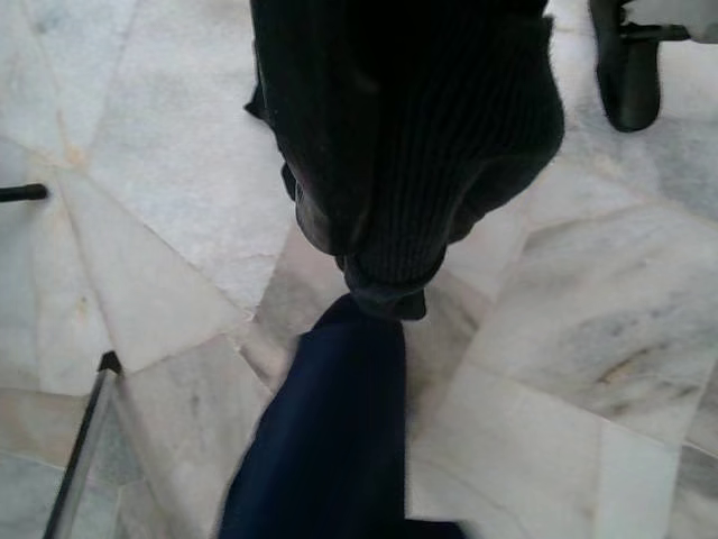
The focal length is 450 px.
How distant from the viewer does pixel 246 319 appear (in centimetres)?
66.2

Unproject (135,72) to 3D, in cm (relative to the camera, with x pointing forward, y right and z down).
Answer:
(63.1, -31.3, -27.9)

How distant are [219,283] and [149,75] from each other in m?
0.30

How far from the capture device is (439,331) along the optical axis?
63.5 centimetres

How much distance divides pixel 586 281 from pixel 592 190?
121 mm

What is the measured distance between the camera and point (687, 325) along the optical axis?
24.04 inches

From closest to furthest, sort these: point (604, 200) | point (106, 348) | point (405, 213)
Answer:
point (405, 213) → point (604, 200) → point (106, 348)

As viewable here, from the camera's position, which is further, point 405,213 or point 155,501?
point 155,501

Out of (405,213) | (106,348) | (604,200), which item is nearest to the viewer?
(405,213)

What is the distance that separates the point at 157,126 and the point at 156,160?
4.6cm

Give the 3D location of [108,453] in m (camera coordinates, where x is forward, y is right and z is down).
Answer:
(0.737, -0.411, 0.297)

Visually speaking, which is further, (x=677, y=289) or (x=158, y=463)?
(x=158, y=463)

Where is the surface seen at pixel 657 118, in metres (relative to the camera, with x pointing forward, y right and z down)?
(0.561, 0.372, -0.191)

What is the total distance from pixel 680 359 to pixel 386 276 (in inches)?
27.90

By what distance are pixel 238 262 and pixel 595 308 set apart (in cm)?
50.1

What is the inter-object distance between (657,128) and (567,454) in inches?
18.07

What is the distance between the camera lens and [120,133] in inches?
25.48

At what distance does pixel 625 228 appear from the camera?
0.59m

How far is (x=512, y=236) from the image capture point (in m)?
0.61

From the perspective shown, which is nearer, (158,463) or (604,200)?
(604,200)

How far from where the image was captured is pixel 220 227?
64.6cm

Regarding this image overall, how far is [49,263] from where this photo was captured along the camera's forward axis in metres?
0.69

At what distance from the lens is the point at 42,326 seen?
28.14 inches
